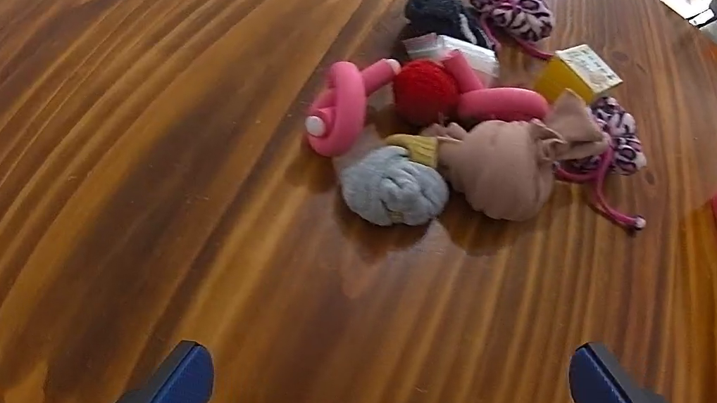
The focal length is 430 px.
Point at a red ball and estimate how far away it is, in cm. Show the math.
Position in the image: (427, 94)
Opposite edges: (413, 60), (435, 122)
Apparent size = √((435 - 413)² + (122 - 60)²) = 66 px
Actual size ≈ 4.0 cm
Distance = focal length · actual size / apparent size = 430 · 4.0 / 66 = 26.1 cm
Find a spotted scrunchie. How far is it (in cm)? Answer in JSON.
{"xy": [518, 12], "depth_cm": 33.7}
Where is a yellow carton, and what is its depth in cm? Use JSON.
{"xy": [577, 69], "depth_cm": 29.0}
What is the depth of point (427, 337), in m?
0.22
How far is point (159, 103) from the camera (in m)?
0.24
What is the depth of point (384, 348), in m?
0.21
